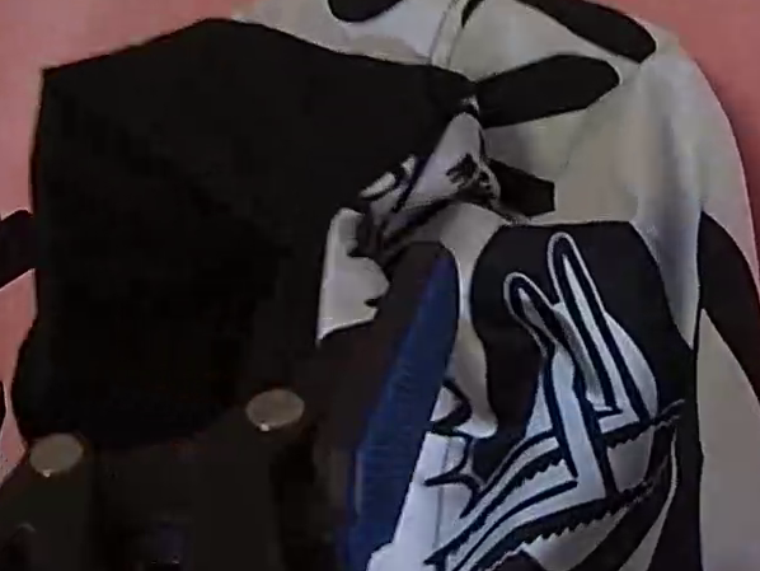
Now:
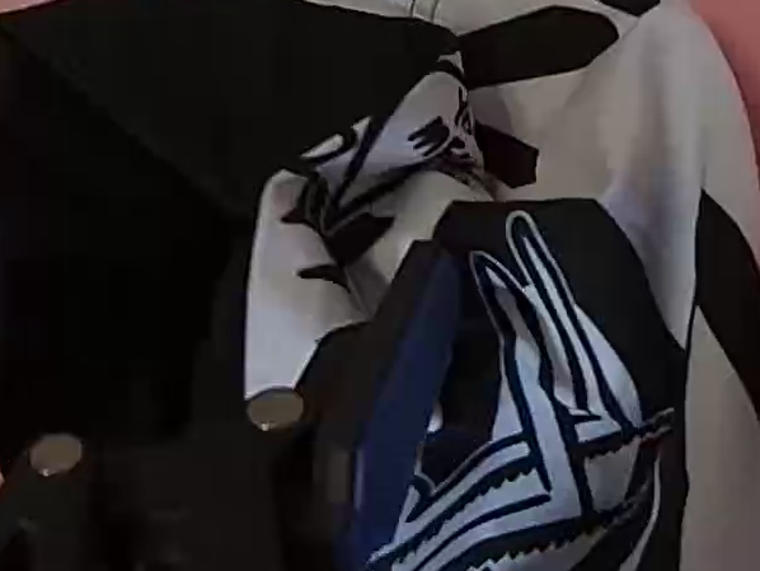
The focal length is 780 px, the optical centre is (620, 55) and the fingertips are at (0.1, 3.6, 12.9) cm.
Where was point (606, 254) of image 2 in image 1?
[630, 269]
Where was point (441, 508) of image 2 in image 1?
[487, 501]
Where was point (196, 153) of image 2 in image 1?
[240, 191]
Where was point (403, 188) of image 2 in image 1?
[439, 219]
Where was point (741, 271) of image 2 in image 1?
[740, 278]
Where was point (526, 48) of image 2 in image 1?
[539, 91]
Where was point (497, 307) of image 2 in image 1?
[529, 321]
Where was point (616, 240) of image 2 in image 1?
[642, 256]
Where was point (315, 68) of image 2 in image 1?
[348, 112]
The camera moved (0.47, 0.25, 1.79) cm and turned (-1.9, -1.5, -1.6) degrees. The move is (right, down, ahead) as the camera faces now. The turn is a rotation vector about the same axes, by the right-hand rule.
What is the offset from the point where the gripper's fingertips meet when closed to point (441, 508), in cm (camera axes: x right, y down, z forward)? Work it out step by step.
Same point in image 1: (487, 501)
Lens distortion: large, but it mostly cancels out here
Without the rotation = (487, 501) rotated by (1.9, 1.5, 1.6) degrees = (498, 462)
Parallax in x = 498 − 441 = 57 px
Pixels from centre = 498 − 620 = -122 px
Depth = (focal length × move right − pixels from centre × move ahead) ÷ parallax = (780 × 0.47 − (-122) × 1.79) ÷ 57 = (366.6 − (-218.38)) ÷ 57 = 584.98 ÷ 57 = 10.3 cm
Right of the camera ≈ -2.7 cm
Down from the camera ≈ 7.0 cm
Offset = (right, down, depth) − fingertips = (-2.7, 7.0, 10.3) − (0.1, 3.6, 12.9) = (-2.8, 3.4, -2.6) cm
Between the fingers? no
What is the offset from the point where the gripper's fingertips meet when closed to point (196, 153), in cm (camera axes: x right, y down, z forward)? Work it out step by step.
Same point in image 1: (240, 191)
Lens distortion: too large to triangulate
Estimated depth ≈ 14.1 cm
Right of the camera ≈ -8.6 cm
Down from the camera ≈ 2.0 cm
Offset = (right, down, depth) − fingertips = (-8.6, 2.0, 14.1) − (0.1, 3.6, 12.9) = (-8.7, -1.6, 1.2) cm
Between the fingers? no
